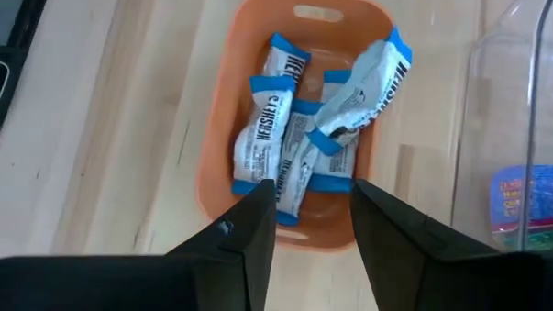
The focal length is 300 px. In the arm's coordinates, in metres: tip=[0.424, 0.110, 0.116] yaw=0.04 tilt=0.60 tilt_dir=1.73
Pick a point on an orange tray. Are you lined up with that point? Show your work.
Orange tray: at (213, 164)
Going straight down, the gripper lands at: (320, 205)
Gap right in the picture ≈ -0.065 m
Gap up in the picture ≈ 0.024 m
Picture right, in the arm's axes = (cos(yaw), sin(yaw)) = (cos(0.04), sin(0.04)) = (0.999, 0.040)
Picture up, in the arm's axes = (-sin(yaw), cos(yaw)) = (-0.040, 0.999)
Move = gap right · picture right + gap up · picture up = -0.065 · (0.999, 0.040) + 0.024 · (-0.040, 0.999) = (-0.066, 0.021) m
Goal = tip + move = (0.424, 0.110) + (-0.066, 0.021) = (0.358, 0.131) m
Distance to move = √((-0.066)² + 0.021²) = 0.069 m
Lined up (within 0.02 m)? 0.069 ≥ 0.02, so no
